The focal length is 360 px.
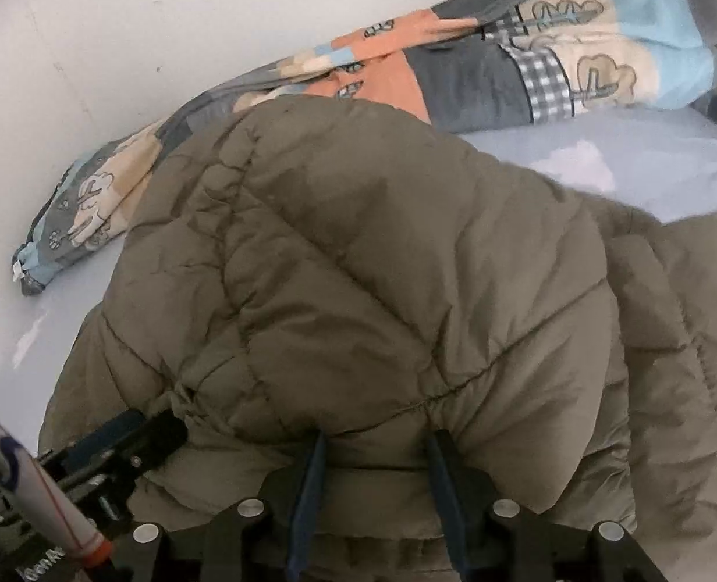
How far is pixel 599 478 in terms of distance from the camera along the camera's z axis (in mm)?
88

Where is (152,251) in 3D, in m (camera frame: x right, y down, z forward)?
(-0.101, -0.023, 0.156)

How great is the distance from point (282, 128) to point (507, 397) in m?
0.151

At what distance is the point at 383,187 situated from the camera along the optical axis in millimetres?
132

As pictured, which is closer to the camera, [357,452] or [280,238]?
[357,452]

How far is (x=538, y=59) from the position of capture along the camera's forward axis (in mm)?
313

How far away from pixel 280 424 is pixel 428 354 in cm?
5.6

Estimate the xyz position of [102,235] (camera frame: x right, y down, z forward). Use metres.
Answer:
(-0.509, -0.133, 0.579)

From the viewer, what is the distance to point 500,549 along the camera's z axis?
5.7 centimetres

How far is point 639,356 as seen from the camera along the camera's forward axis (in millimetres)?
106

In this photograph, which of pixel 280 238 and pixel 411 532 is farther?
pixel 280 238

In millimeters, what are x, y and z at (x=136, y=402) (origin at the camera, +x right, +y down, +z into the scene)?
(-118, 54, 156)

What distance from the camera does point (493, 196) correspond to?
5.03 inches

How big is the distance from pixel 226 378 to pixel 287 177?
85mm

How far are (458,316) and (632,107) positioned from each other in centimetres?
46.1

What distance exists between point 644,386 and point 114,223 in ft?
2.477

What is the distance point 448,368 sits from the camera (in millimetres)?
104

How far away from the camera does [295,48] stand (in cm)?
75.4

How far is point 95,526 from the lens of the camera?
0.073m

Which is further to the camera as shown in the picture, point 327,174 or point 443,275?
point 327,174

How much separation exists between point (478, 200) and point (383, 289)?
50 millimetres
